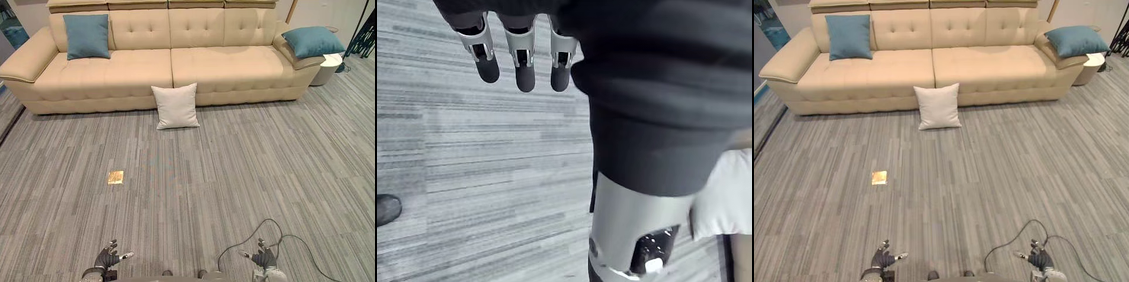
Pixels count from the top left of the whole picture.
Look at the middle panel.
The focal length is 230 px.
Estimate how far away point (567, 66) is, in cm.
16.3
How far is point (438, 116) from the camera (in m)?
0.558
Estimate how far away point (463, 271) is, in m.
0.559
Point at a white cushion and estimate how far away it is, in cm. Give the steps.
Location: (751, 191)
Edges: (735, 150), (747, 234)
Size in pixels = √((747 − 735)² + (234 − 150)²) = 85 px
Actual size ≈ 40.0 cm
Distance from the camera = focal length × actual size ÷ size in pixels = 230 × 40.0 ÷ 85 = 108.2 cm
